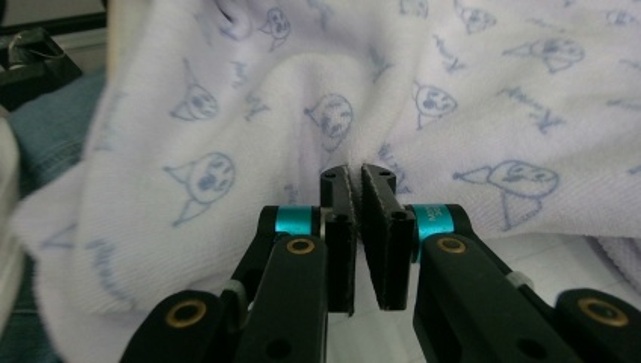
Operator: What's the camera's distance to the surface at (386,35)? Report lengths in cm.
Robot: The distance from the camera to the surface at (386,35) is 16.3 cm.
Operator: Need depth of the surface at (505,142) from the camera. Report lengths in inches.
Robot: The surface at (505,142) sits 5.0 in from the camera.
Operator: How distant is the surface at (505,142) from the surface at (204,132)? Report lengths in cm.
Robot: The distance separating the surface at (204,132) and the surface at (505,142) is roughly 12.7 cm.
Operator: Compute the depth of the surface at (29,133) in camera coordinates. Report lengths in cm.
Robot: Looking through the camera, the surface at (29,133) is about 27.7 cm away.
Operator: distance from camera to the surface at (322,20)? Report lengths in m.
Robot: The surface at (322,20) sits 0.174 m from the camera.
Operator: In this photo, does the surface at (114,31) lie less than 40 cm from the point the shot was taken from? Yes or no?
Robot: Yes.
